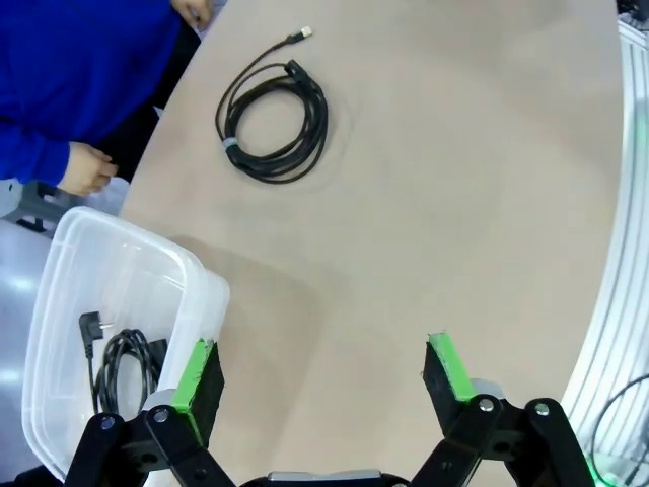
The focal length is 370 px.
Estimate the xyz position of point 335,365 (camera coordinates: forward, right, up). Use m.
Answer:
(0.371, 0.013, -0.119)

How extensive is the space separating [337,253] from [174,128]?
287 millimetres

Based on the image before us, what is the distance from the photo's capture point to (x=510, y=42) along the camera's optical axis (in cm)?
37.7

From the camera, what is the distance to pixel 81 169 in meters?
0.54

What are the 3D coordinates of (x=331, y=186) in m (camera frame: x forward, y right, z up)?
(0.399, 0.009, 0.071)

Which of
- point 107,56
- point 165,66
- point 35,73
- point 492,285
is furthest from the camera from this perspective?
point 165,66

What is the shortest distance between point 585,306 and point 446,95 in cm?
28.5

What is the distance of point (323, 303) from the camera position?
1.257 ft

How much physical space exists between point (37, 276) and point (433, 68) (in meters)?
2.20

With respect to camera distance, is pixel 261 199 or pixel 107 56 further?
pixel 107 56

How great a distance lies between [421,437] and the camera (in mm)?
342

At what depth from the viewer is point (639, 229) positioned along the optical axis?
0.44 meters

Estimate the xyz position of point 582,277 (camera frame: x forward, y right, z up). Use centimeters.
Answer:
(32.7, 28.0, -2.8)

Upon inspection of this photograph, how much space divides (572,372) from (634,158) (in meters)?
0.41

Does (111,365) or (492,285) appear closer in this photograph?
(492,285)

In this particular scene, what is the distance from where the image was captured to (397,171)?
1.266 ft

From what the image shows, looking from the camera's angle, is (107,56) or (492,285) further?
(107,56)

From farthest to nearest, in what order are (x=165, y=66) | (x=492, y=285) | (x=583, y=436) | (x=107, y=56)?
(x=165, y=66)
(x=107, y=56)
(x=583, y=436)
(x=492, y=285)

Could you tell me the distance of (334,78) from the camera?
1.371 ft

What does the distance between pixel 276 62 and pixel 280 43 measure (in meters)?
0.03

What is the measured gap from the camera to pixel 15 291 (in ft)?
5.57

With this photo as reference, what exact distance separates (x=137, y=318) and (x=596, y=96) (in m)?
0.65

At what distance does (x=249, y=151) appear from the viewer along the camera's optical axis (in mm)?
427
